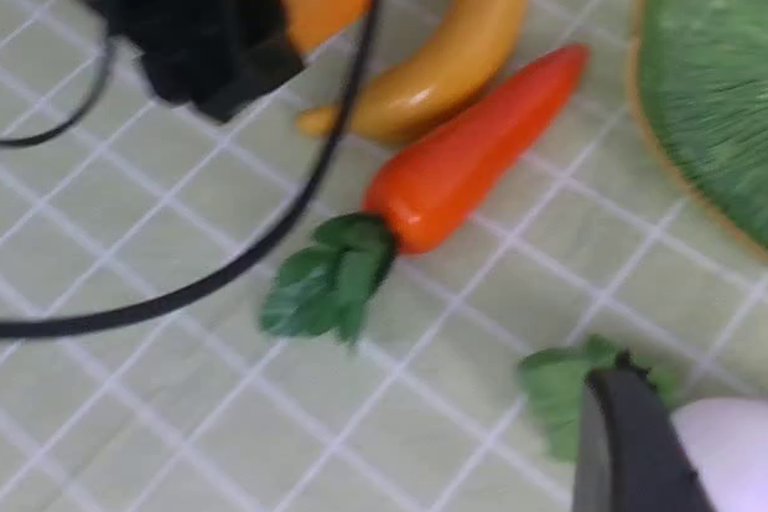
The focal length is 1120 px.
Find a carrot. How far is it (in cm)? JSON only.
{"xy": [431, 184], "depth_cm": 48.3}
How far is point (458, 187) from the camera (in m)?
0.488
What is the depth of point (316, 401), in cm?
47.2
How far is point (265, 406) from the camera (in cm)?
47.3
